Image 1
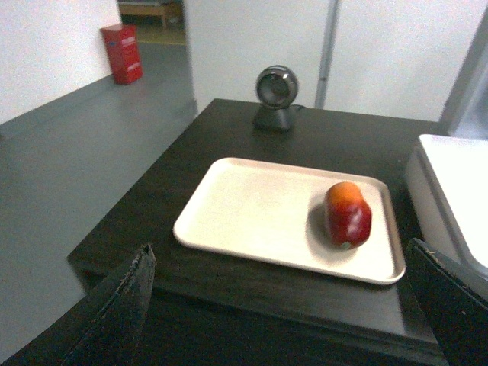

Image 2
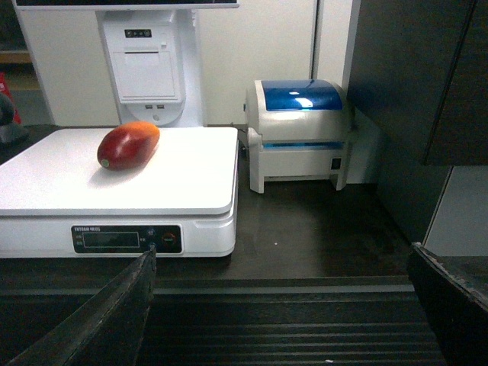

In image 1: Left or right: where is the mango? right
